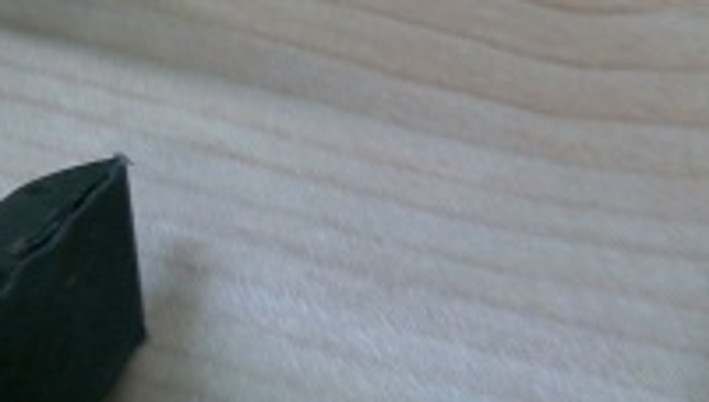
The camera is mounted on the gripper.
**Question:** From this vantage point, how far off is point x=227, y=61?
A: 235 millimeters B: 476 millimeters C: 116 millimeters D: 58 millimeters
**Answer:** C

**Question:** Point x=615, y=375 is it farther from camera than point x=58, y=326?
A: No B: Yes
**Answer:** B

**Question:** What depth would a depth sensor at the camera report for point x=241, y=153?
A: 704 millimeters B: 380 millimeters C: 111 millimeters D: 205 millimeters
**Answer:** C

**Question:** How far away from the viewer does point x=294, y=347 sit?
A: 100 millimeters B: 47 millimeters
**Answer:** A

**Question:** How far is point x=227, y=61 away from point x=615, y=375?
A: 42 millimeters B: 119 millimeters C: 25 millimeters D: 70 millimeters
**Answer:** D

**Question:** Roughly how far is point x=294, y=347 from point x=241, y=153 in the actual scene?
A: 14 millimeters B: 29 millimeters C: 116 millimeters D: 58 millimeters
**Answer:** B

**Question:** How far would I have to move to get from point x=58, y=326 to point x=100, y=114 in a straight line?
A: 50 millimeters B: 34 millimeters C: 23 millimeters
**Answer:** A

